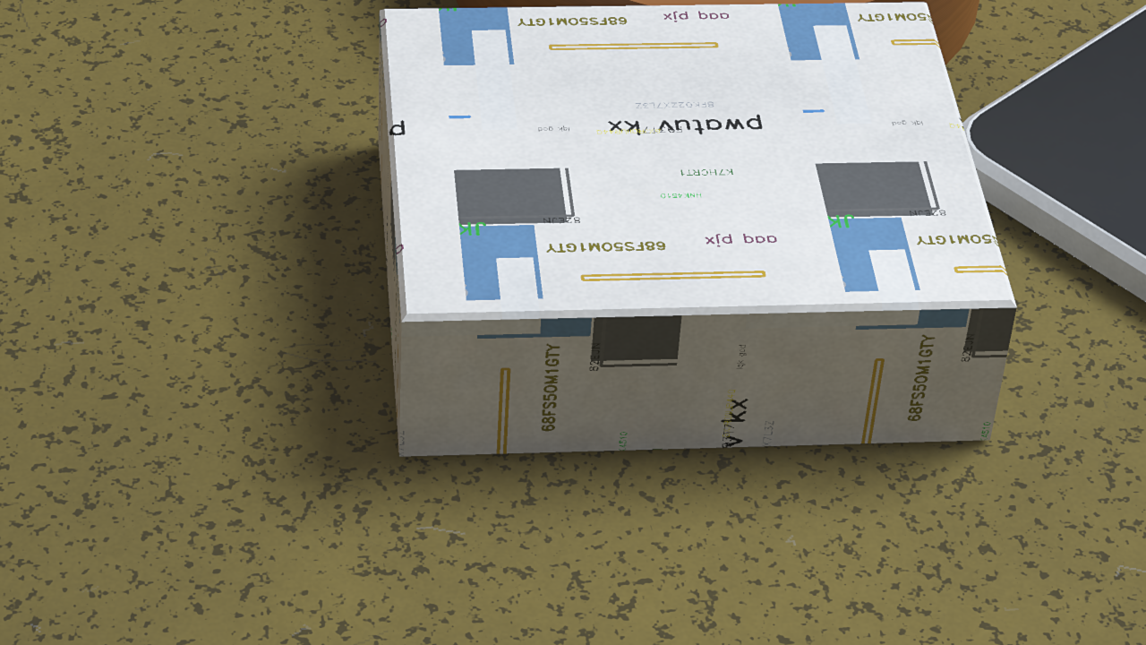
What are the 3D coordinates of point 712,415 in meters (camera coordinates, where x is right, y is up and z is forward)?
(0.021, -0.014, 0.443)

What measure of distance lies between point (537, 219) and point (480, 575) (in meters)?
0.054

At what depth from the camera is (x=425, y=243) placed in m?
0.436

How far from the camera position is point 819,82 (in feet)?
1.539

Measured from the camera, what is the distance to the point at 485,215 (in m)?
0.441

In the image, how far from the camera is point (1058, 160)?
490 mm

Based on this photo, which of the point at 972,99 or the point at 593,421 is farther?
the point at 972,99

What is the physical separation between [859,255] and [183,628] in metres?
0.112

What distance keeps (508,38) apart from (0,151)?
8.7 cm

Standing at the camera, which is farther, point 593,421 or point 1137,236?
point 1137,236

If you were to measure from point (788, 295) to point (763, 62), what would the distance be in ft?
0.181

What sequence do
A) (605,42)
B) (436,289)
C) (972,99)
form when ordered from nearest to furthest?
1. (436,289)
2. (605,42)
3. (972,99)

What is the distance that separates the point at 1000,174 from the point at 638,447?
0.085m

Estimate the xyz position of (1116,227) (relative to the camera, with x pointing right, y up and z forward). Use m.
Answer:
(0.087, 0.015, 0.478)

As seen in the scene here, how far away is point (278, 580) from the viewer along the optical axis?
0.424 meters

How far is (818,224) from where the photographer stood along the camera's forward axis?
0.444 metres

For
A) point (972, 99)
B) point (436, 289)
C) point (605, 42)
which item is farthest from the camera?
point (972, 99)

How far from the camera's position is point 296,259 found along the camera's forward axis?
1.559 ft

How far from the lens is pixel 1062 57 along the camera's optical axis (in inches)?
20.66

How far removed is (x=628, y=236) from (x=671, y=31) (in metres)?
0.051

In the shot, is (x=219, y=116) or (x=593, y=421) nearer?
(x=593, y=421)

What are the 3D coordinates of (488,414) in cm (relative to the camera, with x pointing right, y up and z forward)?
(-1.2, -1.3, 43.8)

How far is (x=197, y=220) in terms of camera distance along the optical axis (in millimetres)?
481
